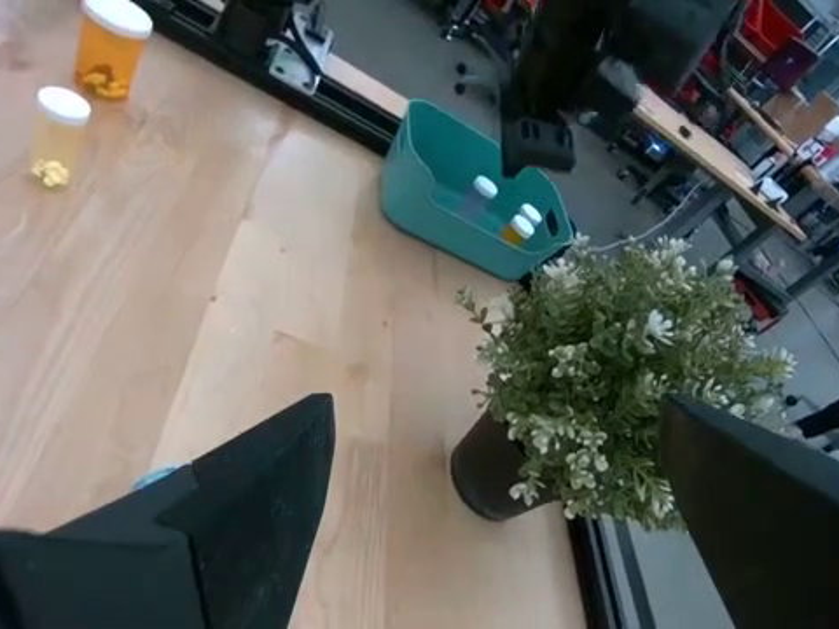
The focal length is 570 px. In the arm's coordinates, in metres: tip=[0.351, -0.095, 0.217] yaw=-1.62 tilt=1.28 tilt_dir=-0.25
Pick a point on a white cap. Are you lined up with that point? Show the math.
White cap: pixel (62, 103)
Going straight down, the gripper lands: below the image
Gap right in the image ≈ -0.177 m
Gap up in the image ≈ 0.260 m
Image right, in the arm's axes = (cos(yaw), sin(yaw)) = (cos(-1.62), sin(-1.62)) = (-0.049, -0.999)
Image up, in the arm's axes = (-sin(yaw), cos(yaw)) = (0.999, -0.049)
Move = gap right * image right + gap up * image up = -0.177 * (-0.049, -0.999) + 0.260 * (0.999, -0.049) = (0.268, 0.164) m
Target = tip + move = (0.351, -0.095) + (0.268, 0.164) = (0.619, 0.069) m
Distance to move = sqrt(0.268^2 + 0.164^2) = 0.314 m
Lined up (within 0.02 m)? 0.314 >= 0.02, so no
